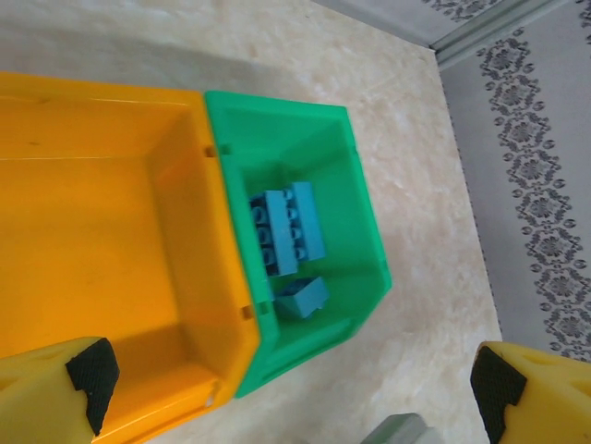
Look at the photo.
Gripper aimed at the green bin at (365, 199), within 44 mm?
no
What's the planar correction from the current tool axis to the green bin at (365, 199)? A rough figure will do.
right by 5 cm and down by 3 cm
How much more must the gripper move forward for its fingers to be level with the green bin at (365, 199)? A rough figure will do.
18 cm
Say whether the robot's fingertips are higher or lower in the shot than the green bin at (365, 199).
lower
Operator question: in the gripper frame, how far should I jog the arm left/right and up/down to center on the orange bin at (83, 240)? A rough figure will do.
left by 13 cm and down by 3 cm
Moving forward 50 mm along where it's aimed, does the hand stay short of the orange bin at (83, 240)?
yes
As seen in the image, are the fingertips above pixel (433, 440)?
yes
